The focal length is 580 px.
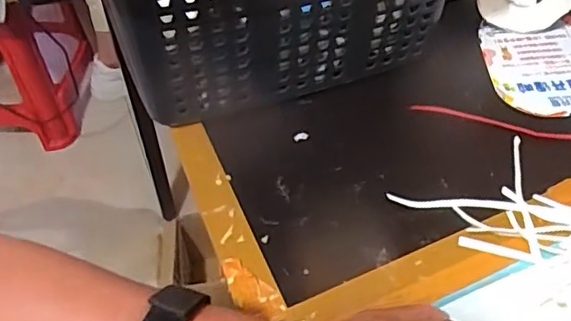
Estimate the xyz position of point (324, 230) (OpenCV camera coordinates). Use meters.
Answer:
(0.033, 0.054, 0.469)

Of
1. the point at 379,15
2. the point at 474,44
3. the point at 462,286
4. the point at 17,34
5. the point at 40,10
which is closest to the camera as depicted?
the point at 462,286

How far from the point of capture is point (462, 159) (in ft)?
1.657

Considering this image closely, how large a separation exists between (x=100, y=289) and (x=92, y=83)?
1.295 metres

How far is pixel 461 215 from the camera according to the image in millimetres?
469

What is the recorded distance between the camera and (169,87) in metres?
0.495

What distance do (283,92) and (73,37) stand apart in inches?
45.88

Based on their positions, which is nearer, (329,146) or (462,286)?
(462,286)

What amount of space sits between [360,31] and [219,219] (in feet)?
0.683

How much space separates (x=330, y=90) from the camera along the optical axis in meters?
0.566

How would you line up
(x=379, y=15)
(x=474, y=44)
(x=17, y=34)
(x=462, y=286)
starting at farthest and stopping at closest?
(x=17, y=34), (x=474, y=44), (x=379, y=15), (x=462, y=286)

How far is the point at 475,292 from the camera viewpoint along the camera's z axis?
1.396 ft

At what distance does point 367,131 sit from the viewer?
1.739 feet

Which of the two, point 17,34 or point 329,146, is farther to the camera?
point 17,34

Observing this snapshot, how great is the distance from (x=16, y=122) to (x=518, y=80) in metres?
1.162

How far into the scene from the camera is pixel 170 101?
0.508 meters

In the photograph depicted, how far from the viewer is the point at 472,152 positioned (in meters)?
0.508

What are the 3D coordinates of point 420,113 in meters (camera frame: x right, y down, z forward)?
(0.131, -0.046, 0.544)

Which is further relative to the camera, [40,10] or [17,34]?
[40,10]

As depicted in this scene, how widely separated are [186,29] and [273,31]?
0.237 ft

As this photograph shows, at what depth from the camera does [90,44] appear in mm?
1544

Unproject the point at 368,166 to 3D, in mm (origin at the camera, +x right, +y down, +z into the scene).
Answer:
(74, 4, 504)

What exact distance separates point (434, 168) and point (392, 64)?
0.129 m
